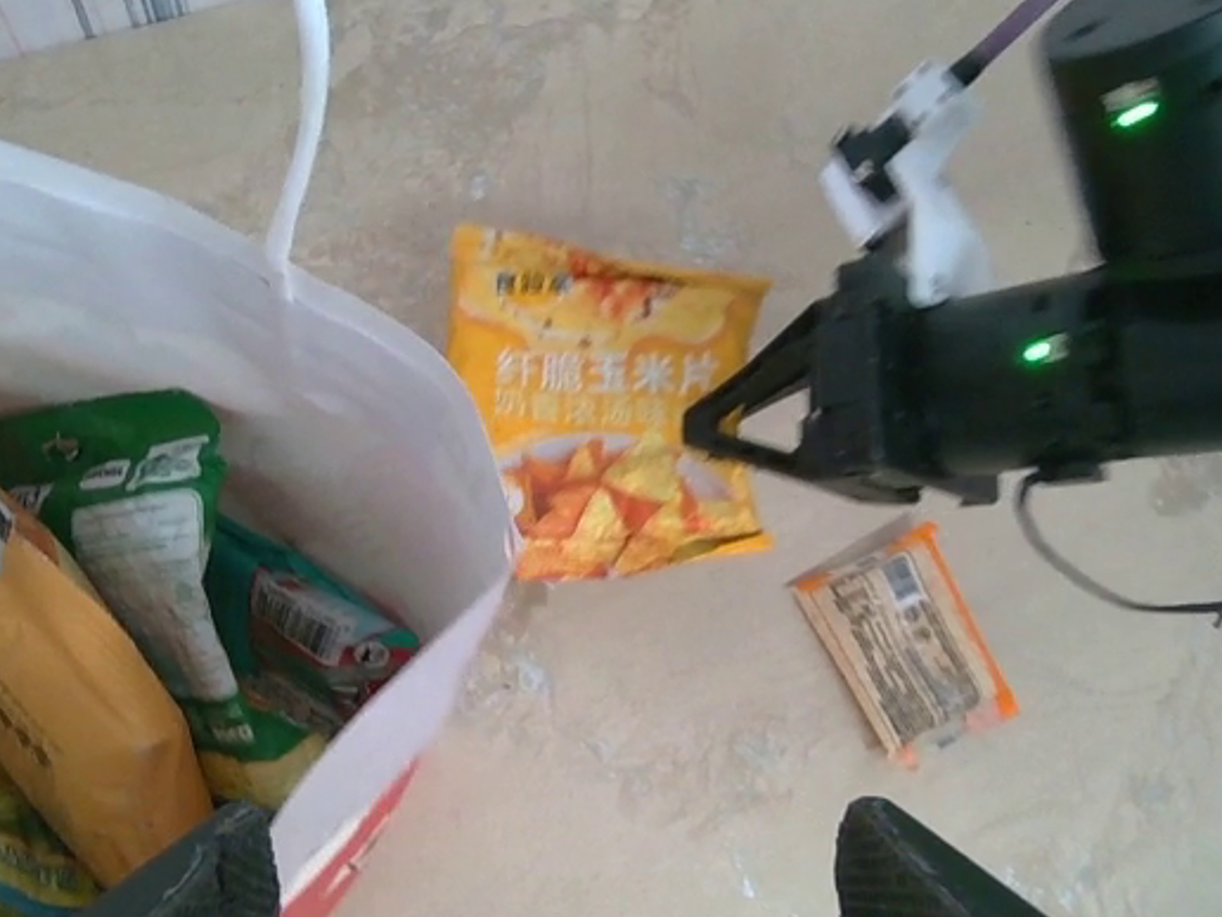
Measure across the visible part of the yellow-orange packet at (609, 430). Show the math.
Real size ~ 13.0 cm
Opposite edges: (606, 259), (612, 574)
Apparent size = sqrt((612 - 606)**2 + (574 - 259)**2) = 315 px
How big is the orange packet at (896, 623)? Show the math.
Real size ~ 10.2 cm
Opposite edges: (857, 544), (954, 737)
Apparent size = sqrt((954 - 857)**2 + (737 - 544)**2) = 216 px
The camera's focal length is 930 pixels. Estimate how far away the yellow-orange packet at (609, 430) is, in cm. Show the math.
Distance = focal length * real size / apparent size = 930 * 13.0 / 315 = 38.4 cm
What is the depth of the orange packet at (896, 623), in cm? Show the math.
Distance = focal length * real size / apparent size = 930 * 10.2 / 216 = 43.9 cm
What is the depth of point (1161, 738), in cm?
45.4
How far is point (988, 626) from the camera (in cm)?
45.7
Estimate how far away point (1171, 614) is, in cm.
47.5
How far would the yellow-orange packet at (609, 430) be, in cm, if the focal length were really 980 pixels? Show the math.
Distance = focal length * real size / apparent size = 980 * 13.0 / 315 = 40.4 cm
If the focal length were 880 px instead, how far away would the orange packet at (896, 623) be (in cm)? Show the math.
Distance = focal length * real size / apparent size = 880 * 10.2 / 216 = 41.6 cm
